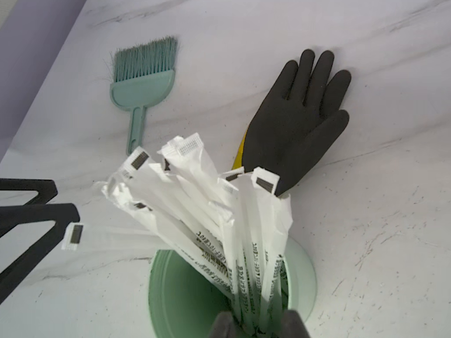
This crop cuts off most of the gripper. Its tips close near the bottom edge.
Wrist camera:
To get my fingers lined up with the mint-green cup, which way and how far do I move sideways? Left: 2.2 inches
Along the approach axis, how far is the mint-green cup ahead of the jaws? 3.9 inches
